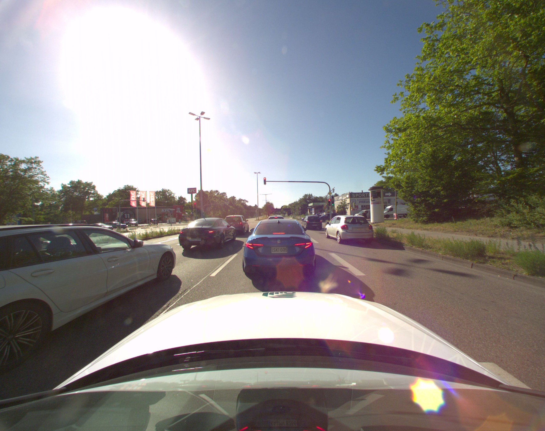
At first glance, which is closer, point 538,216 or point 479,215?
point 538,216

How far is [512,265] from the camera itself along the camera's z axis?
5.02 metres

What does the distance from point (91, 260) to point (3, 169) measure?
1202 inches

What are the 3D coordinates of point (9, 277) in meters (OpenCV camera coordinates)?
(-2.79, 0.65, 2.13)

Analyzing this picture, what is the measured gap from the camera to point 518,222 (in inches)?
352

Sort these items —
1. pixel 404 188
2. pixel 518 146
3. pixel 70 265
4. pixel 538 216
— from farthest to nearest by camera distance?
pixel 404 188 → pixel 518 146 → pixel 538 216 → pixel 70 265

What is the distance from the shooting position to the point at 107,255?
331cm

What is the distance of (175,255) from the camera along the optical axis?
17.7 ft

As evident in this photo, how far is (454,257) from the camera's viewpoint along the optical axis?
6396 millimetres

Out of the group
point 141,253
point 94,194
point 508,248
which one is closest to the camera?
point 141,253

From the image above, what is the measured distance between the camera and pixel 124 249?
12.1 feet

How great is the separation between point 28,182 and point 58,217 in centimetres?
8283

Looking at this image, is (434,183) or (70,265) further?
(434,183)

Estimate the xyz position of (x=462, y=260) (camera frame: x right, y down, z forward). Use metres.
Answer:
(5.54, 1.36, 6.06)

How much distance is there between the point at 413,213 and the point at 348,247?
1049cm

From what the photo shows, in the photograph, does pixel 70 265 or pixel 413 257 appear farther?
pixel 413 257

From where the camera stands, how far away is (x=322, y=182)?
2478 centimetres

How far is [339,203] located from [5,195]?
64.6 meters

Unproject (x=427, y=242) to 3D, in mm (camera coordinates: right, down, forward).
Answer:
(6286, 1168, 8458)

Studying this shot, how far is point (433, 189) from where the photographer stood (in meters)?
13.6

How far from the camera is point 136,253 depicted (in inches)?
156

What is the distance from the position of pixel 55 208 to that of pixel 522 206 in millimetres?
113646

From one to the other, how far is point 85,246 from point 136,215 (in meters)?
78.7
